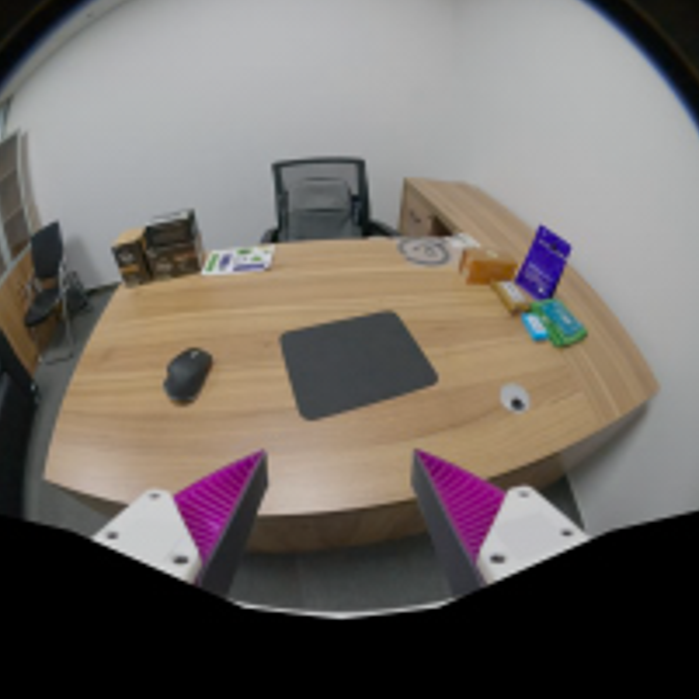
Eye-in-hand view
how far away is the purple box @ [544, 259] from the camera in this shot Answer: 69.8 cm
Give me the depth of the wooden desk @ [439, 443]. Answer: 45.6 cm
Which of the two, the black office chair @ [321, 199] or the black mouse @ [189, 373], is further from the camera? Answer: the black office chair
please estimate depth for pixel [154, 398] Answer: 47.4 cm
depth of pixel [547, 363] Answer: 58.2 cm
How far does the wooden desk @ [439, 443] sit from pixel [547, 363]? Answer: 35.0 cm
